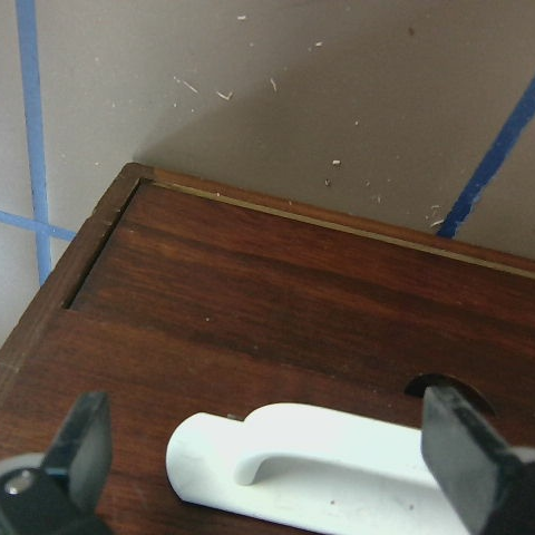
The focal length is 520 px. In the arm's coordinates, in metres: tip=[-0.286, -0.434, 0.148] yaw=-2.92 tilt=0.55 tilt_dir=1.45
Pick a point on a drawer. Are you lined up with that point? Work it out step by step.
Drawer: at (308, 300)
Spot straight below the gripper: (311, 148)
Offset right in the image ≈ 0.008 m
Offset up in the image ≈ -0.037 m
Image right, in the arm's axes = (cos(yaw), sin(yaw)) = (cos(-2.92), sin(-2.92)) = (-0.976, -0.220)
Image up, in the arm's axes = (-sin(yaw), cos(yaw)) = (0.220, -0.976)
Move = offset right · image right + offset up · image up = 0.008 · (-0.976, -0.220) + (-0.037) · (0.220, -0.976) = (-0.016, 0.034) m
Goal = tip + move = (-0.286, -0.434) + (-0.016, 0.034) = (-0.302, -0.400) m
Length of the move = √((-0.016)² + 0.034²) = 0.038 m
Lined up (within 0.02 m)? 0.038 ≥ 0.02, so no
